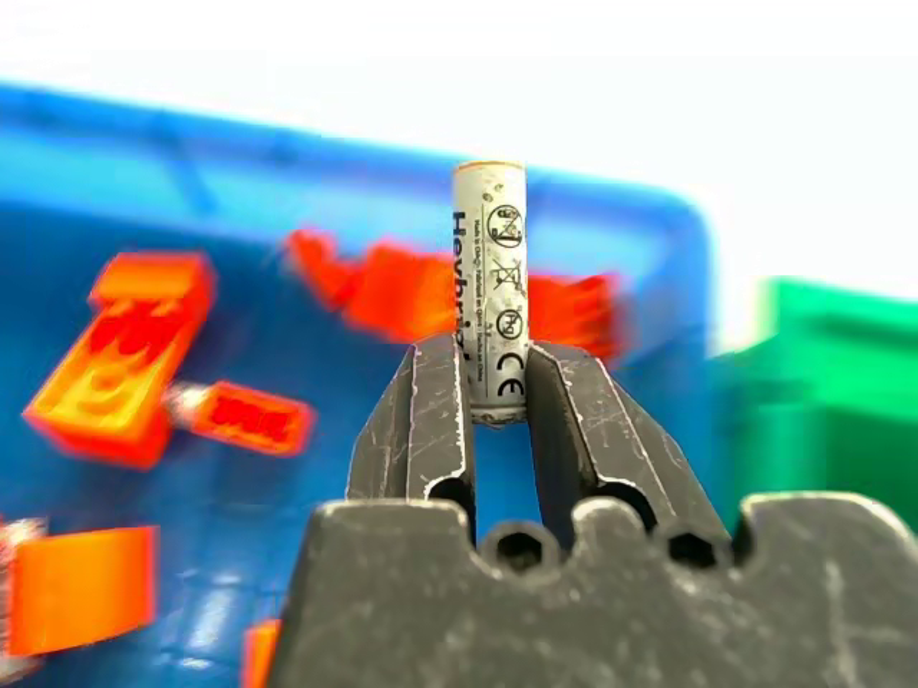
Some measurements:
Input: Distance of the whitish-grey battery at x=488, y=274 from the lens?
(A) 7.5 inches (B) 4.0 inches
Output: B
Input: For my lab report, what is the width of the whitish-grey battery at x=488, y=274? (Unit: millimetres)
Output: 13 millimetres
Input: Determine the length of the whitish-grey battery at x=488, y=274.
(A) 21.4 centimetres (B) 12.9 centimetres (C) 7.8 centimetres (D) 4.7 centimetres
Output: D
